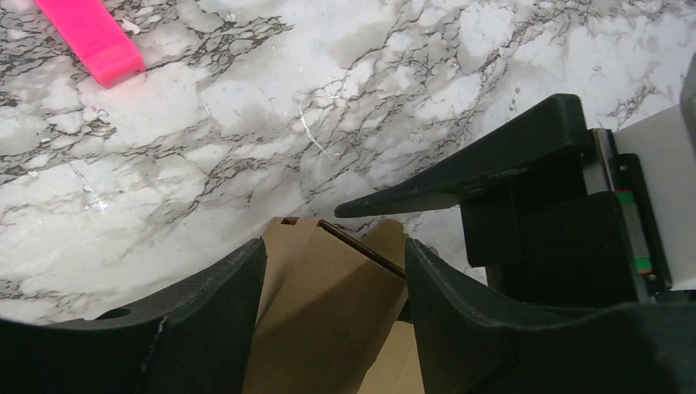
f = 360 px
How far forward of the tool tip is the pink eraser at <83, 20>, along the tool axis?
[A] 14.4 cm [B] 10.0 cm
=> B
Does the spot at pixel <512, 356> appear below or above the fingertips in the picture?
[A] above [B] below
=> B
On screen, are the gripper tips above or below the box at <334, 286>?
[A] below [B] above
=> B
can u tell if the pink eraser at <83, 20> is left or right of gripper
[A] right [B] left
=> B
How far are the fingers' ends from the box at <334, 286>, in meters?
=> 0.017 m
